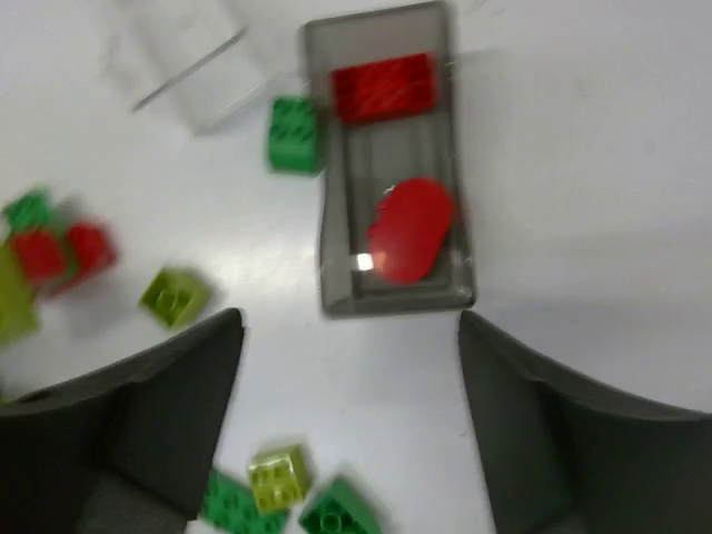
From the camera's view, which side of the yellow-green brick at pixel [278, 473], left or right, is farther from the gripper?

left

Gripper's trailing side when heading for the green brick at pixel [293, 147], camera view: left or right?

right

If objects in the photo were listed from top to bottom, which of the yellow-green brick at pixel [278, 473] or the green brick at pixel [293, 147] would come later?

the yellow-green brick

